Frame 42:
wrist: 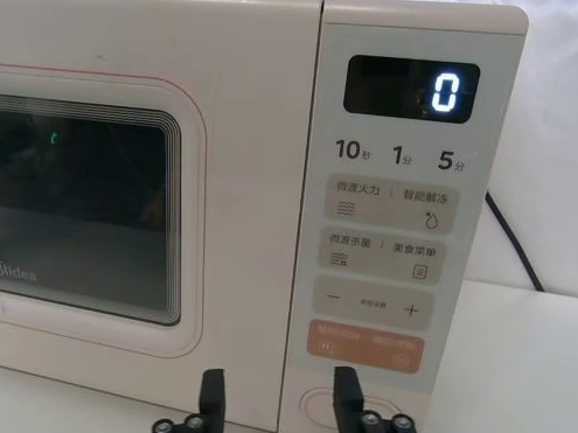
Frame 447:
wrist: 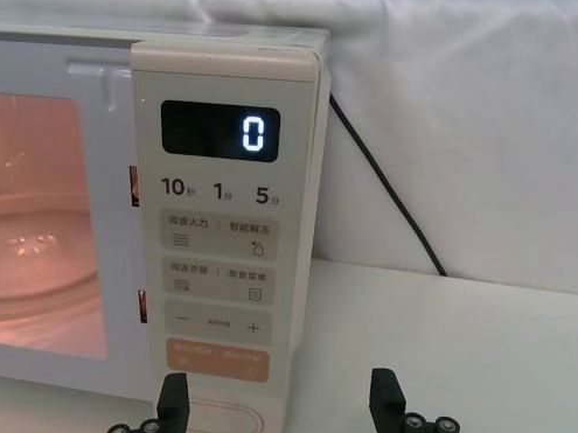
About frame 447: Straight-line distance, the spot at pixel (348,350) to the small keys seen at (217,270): 216 millimeters.
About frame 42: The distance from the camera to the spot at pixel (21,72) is 229 millimeters.
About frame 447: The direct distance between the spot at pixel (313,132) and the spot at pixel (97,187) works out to 110 millimeters.
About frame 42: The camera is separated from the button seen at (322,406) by 271 millimeters.
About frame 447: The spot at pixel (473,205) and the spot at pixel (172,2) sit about 372 millimeters from each other.
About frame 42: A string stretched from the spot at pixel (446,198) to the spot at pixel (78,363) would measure 252 millimeters.
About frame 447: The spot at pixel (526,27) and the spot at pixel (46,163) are 511 millimeters apart.
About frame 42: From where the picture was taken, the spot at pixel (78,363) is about 296 millimeters away.
